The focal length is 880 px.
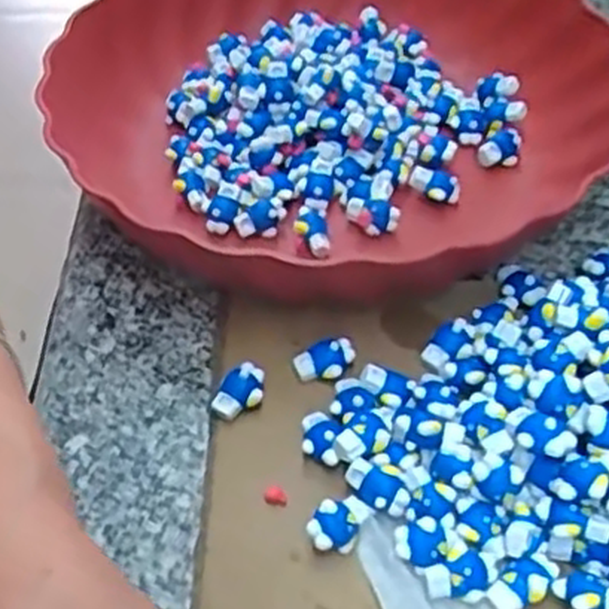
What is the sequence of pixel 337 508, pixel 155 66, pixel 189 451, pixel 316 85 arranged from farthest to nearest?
pixel 155 66
pixel 316 85
pixel 189 451
pixel 337 508

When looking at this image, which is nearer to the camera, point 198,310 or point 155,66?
point 198,310

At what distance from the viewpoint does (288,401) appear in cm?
32.2

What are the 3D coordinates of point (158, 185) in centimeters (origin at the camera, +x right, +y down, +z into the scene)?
(-6.6, -5.4, 39.7)

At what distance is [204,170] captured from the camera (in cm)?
39.4

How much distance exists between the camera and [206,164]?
1.301 ft

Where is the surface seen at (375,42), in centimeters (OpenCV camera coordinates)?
(3.5, -13.3, 46.2)

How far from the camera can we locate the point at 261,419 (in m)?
0.317

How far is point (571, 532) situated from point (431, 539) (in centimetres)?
4.1

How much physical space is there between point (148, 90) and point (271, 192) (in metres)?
0.099

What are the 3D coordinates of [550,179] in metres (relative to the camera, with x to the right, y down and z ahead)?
(0.107, -0.054, 0.404)

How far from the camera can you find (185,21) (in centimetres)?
44.7

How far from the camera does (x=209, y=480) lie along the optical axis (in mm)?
299

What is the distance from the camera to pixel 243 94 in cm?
40.7

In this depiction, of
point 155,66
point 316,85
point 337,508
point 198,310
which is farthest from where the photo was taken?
point 155,66

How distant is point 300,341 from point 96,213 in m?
0.117

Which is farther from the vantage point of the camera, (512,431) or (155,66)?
(155,66)

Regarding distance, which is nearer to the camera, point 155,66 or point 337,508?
point 337,508

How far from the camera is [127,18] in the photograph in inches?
17.23

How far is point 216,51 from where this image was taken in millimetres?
448

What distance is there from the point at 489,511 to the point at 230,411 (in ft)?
0.311

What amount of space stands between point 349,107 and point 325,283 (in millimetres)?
114

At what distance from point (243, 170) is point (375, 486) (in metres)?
0.164
